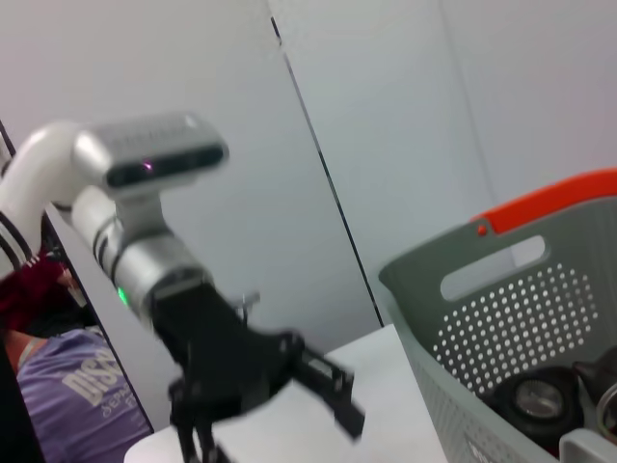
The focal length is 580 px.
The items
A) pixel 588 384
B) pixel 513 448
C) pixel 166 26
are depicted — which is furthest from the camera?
pixel 166 26

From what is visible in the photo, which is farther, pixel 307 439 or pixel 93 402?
pixel 93 402

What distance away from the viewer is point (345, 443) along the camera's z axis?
2.047ft

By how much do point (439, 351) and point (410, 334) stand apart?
0.116m

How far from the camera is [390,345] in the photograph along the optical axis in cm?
78.7

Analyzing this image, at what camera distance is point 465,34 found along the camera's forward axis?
77.3 centimetres

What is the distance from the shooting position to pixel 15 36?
74.8 centimetres

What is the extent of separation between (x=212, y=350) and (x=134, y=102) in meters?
0.489

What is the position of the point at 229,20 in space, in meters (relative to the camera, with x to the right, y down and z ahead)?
(-0.112, -0.286, 0.783)

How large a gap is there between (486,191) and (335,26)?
0.329 meters

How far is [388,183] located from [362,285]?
0.163 metres

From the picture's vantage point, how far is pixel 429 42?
82.0 centimetres

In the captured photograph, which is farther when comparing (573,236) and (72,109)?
(72,109)

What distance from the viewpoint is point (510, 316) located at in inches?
22.37

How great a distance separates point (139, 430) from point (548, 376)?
95.7 cm

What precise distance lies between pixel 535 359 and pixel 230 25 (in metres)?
0.558

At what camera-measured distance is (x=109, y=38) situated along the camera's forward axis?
2.514 ft

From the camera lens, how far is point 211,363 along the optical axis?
1.330ft

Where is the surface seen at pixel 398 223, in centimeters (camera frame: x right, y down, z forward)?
(12.8, -1.8, 88.5)

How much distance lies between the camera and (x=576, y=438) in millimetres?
246

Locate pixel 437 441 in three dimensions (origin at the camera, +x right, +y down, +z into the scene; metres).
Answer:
(0.120, 0.201, 0.575)

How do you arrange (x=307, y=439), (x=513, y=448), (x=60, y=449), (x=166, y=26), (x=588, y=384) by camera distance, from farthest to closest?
(x=60, y=449)
(x=166, y=26)
(x=307, y=439)
(x=588, y=384)
(x=513, y=448)

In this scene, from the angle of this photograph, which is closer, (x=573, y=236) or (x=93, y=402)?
(x=573, y=236)
